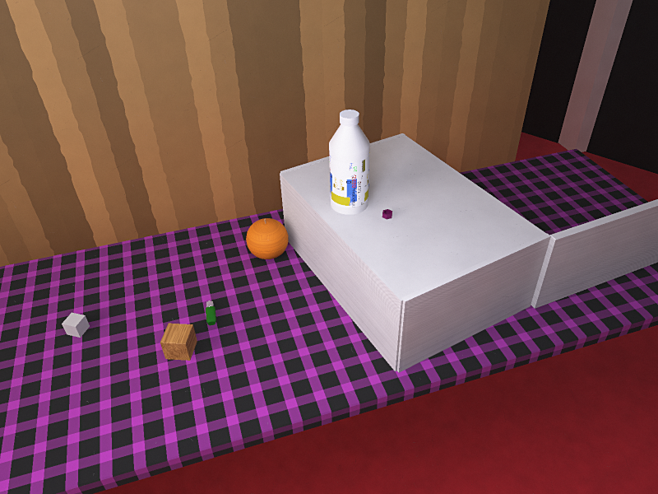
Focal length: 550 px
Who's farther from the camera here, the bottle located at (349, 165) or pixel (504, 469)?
pixel (504, 469)
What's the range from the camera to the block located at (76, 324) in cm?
93.5 centimeters
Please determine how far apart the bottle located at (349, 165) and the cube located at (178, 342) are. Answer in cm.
38.9 centimeters
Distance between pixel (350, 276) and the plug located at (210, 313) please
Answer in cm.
25.9 centimeters
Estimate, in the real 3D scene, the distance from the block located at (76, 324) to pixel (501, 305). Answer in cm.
71.5 centimeters
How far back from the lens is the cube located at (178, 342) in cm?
88.1 centimeters
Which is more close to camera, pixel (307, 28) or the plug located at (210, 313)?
the plug located at (210, 313)
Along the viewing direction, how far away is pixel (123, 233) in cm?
141.5 centimeters
